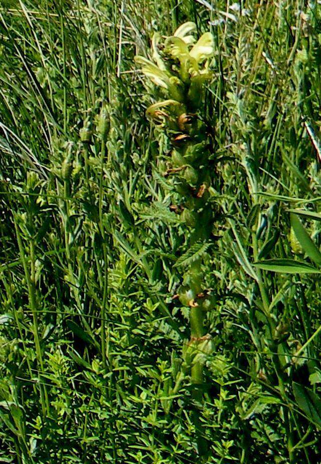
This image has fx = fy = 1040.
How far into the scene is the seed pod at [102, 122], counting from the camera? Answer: Around 0.744 m
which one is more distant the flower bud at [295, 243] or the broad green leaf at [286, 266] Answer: The flower bud
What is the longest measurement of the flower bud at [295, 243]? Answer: Around 0.018 m
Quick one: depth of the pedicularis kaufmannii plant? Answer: Around 0.653 m
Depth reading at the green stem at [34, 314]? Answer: Around 0.696 m
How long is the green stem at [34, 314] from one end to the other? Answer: Around 0.135 m
